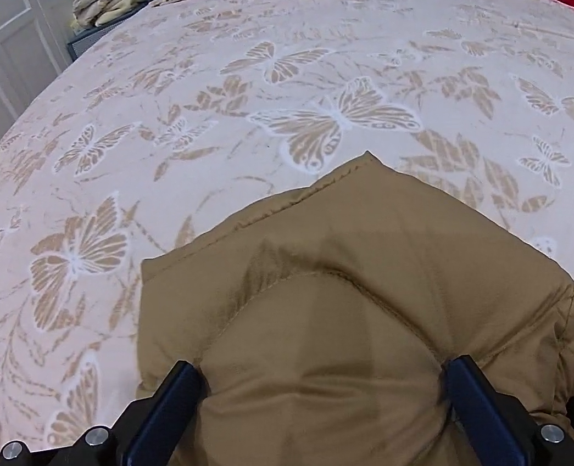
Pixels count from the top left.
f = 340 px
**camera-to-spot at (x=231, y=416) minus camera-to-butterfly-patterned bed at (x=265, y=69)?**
-0.333m

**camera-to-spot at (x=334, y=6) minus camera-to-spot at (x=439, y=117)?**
0.301m

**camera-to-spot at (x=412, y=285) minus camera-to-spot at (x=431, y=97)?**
-0.225m

